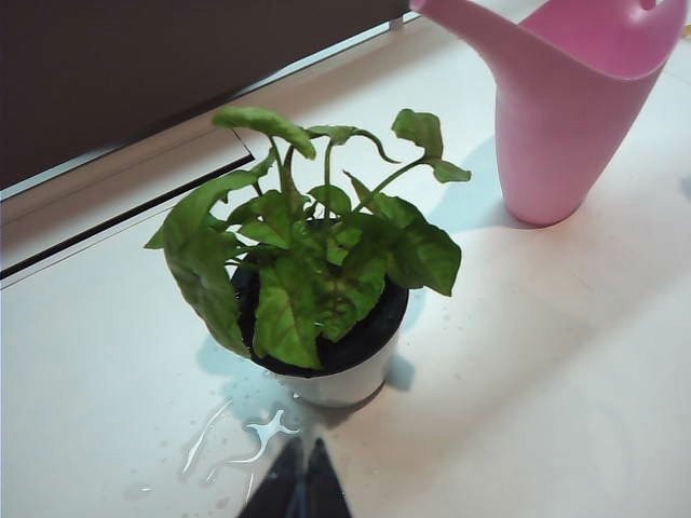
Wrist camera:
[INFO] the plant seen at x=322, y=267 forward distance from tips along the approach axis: 0.170 m
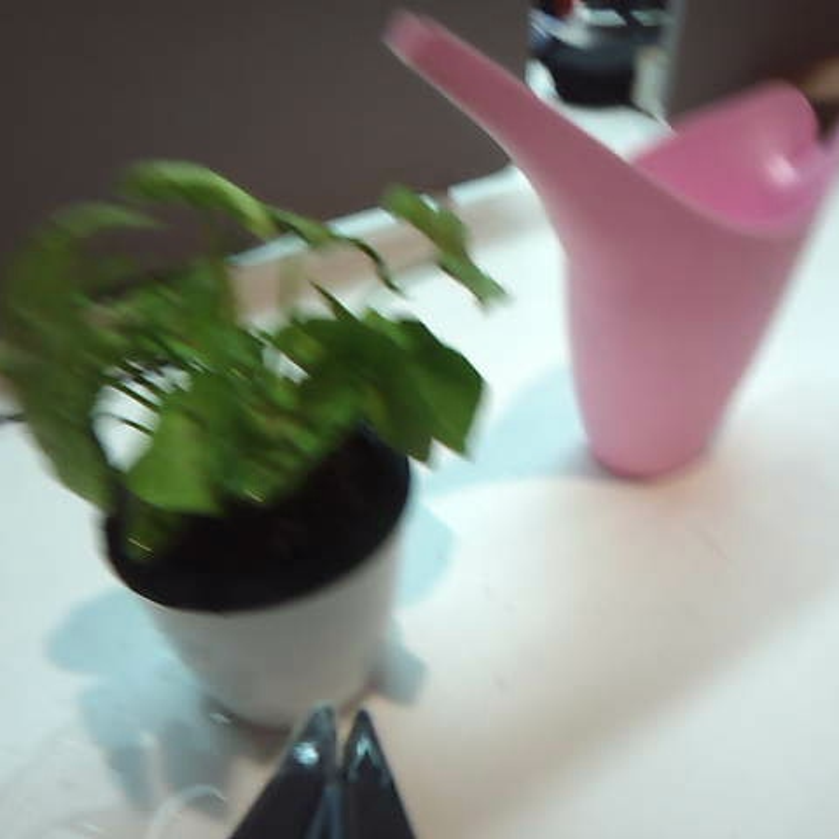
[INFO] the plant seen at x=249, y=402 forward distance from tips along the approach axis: 0.168 m
